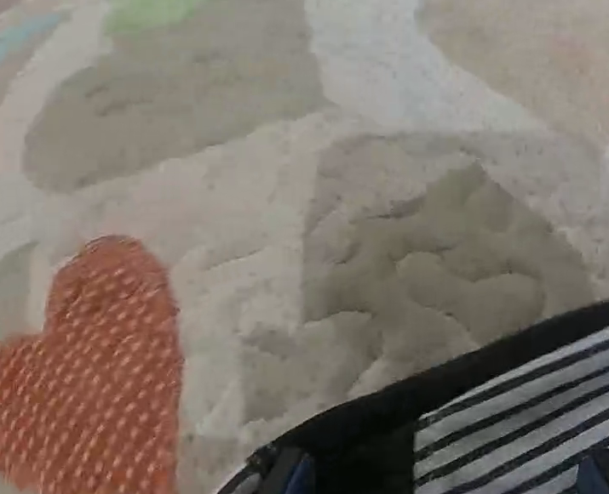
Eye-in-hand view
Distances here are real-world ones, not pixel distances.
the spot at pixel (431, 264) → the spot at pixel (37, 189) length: 6.1 in
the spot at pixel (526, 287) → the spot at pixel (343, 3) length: 5.6 in
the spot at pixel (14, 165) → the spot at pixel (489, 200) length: 7.4 in
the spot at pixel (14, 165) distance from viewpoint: 7.8 in
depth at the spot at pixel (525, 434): 4.4 in
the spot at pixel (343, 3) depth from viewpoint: 8.0 in
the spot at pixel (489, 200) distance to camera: 5.8 in
